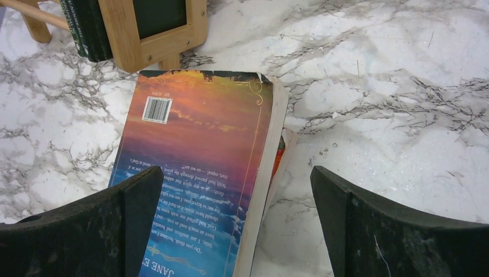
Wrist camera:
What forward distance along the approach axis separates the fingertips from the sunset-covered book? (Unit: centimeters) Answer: around 5.4 centimeters
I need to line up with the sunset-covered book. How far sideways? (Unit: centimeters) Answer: 2.6 centimeters left
